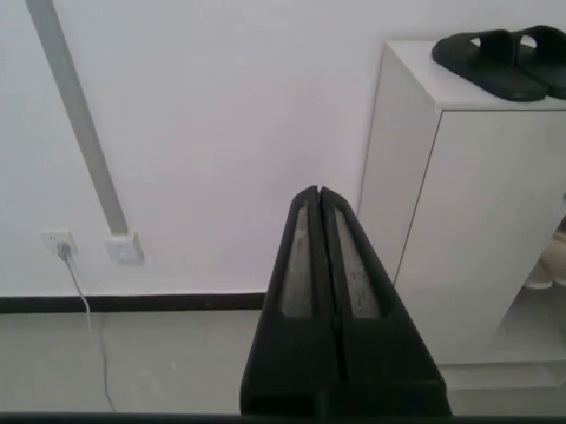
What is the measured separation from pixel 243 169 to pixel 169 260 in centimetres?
28.2

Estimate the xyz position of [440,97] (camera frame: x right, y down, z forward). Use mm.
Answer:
(161, -118, 388)

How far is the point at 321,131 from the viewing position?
2.143 feet

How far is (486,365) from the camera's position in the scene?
32.39 inches

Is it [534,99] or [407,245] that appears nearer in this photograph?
[534,99]

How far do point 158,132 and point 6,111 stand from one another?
9.32 inches

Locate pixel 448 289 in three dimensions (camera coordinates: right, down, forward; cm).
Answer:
(24.9, 11.7, 56.7)

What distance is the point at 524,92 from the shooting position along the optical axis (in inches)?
14.84

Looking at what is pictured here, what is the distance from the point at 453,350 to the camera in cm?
68.9

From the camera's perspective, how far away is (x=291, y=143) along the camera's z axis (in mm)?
664

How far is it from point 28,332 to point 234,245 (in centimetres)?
52.1

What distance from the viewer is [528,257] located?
20.92 inches

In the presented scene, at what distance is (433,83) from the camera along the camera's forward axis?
0.416 metres

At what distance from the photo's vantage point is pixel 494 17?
22.29 inches

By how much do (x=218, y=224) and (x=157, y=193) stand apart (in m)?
0.131

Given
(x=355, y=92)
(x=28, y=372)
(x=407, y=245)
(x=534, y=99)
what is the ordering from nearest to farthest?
(x=534, y=99) → (x=407, y=245) → (x=355, y=92) → (x=28, y=372)

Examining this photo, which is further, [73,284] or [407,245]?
[73,284]

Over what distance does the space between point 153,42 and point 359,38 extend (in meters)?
0.303

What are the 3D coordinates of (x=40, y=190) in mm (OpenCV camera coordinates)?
(-445, -40, 693)

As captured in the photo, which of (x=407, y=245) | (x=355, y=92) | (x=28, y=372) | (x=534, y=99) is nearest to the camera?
(x=534, y=99)

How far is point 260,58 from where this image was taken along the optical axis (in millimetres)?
577

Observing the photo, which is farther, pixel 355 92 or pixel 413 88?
pixel 355 92

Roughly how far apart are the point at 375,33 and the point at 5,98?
1.901 ft
